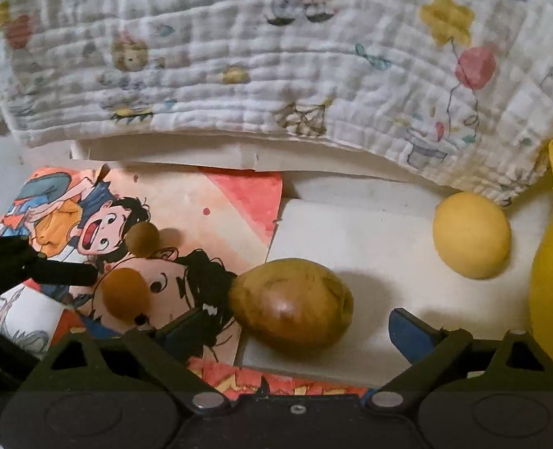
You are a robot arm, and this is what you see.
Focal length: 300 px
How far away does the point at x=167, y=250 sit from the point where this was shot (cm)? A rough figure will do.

I'd say 23 cm.

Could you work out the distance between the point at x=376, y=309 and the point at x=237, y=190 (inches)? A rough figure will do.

Straight line: 6 in.

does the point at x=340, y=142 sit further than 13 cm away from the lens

Yes

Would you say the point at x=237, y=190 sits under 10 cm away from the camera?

No

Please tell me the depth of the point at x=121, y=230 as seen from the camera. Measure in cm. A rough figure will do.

Close to 25 cm.

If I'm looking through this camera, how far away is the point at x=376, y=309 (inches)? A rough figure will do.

Roughly 7 in.

